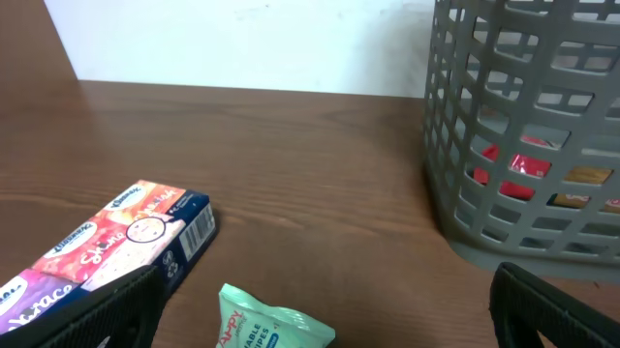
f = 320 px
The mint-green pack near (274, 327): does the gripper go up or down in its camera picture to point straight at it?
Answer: Down.
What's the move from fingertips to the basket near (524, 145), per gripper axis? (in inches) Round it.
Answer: 5 inches right / 0 inches up / 4 inches forward.
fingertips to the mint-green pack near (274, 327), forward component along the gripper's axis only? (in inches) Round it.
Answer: 3 inches.
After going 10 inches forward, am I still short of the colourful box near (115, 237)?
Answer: No.
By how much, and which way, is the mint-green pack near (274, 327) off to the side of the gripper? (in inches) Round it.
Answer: 1 inch left.
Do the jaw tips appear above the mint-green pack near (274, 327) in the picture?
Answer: Yes.
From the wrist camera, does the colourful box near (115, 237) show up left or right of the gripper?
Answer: Left.
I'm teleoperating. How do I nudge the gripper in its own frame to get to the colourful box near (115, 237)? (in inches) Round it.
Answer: It's 6 inches left, 3 inches down and 5 inches forward in the gripper's frame.
